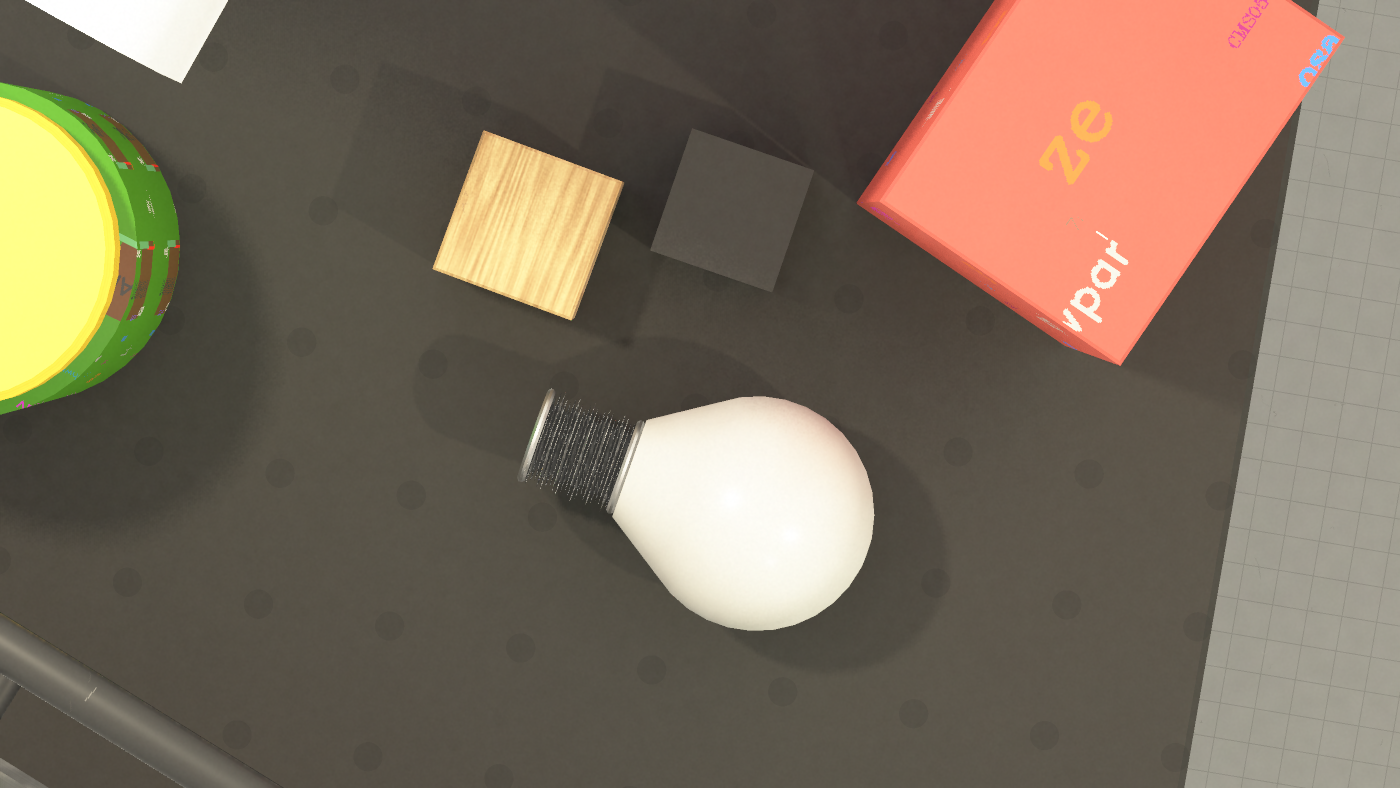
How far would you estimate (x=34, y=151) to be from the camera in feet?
3.882

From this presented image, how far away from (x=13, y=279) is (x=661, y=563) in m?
0.186

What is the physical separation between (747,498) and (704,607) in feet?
0.111

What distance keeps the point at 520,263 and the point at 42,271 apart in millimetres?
139

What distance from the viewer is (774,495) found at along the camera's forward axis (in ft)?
4.108

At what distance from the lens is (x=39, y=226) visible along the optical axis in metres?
1.184

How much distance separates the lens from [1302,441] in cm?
195.2

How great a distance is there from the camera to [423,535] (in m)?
1.311

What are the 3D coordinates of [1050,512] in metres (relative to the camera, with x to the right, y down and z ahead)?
(0.091, 0.031, 1.311)

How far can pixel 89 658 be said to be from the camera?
51.66 inches

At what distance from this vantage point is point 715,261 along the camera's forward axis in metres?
1.276

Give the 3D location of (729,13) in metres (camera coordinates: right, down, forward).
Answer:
(0.008, -0.098, 1.306)

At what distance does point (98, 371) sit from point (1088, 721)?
27.3cm

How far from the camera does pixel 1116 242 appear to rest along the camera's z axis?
1132mm
